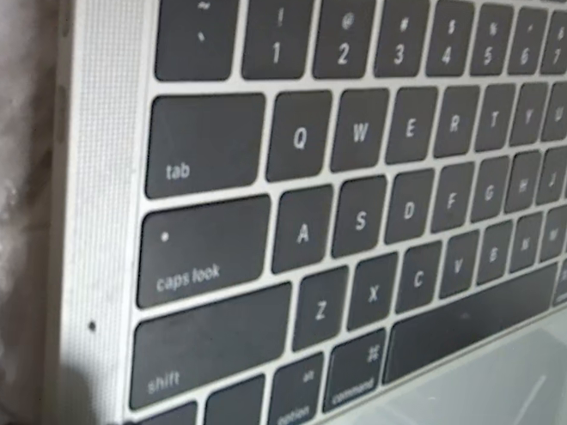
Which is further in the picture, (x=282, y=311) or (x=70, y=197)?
(x=282, y=311)

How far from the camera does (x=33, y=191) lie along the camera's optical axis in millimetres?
88

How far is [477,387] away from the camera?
22.3 cm

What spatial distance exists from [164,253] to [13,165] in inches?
1.20

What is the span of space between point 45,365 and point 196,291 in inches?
1.17

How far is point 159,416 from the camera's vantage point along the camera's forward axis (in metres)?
0.109

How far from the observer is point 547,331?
10.00 inches

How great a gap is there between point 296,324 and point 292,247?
17mm

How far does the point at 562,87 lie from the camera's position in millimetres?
204

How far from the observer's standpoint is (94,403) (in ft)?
0.314

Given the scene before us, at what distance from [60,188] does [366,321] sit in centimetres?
9.3

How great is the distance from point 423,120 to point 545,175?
7.4cm

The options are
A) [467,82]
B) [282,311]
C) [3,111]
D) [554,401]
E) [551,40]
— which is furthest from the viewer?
[554,401]

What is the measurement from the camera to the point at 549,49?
0.628ft

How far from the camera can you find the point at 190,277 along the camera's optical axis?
0.353 ft

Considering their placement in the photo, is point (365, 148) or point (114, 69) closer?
point (114, 69)

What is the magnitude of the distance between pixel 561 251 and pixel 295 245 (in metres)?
0.139

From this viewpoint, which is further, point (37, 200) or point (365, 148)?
point (365, 148)

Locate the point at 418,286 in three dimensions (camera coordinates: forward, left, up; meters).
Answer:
(0.173, -0.031, -0.017)

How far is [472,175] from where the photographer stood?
178 mm

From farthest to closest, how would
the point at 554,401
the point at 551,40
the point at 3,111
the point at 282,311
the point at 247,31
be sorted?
the point at 554,401, the point at 551,40, the point at 282,311, the point at 247,31, the point at 3,111

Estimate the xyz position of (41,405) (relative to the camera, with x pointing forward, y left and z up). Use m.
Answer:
(0.101, 0.043, -0.033)

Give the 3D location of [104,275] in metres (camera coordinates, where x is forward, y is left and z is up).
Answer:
(0.093, 0.029, -0.010)
